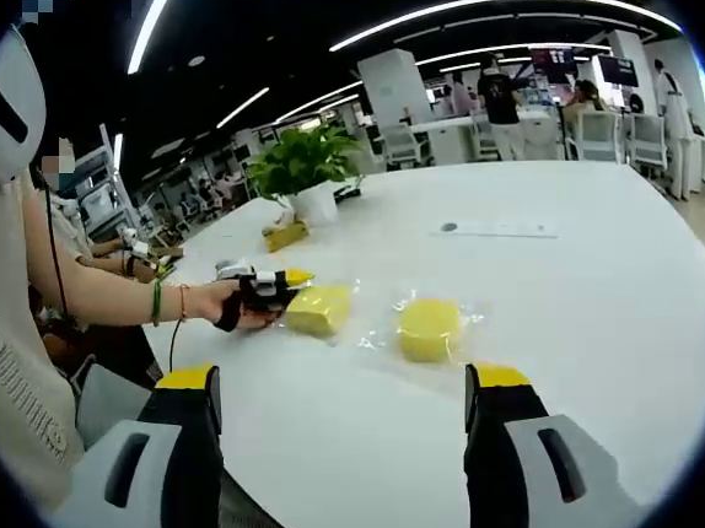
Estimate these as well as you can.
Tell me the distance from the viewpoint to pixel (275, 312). 46.6 centimeters
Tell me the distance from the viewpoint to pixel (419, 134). 310.1 centimeters
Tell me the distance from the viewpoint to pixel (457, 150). 276.6 centimeters
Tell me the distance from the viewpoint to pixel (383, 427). 23.7 centimeters
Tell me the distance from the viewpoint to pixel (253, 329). 46.0 centimeters
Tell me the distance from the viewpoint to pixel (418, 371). 28.9 centimeters
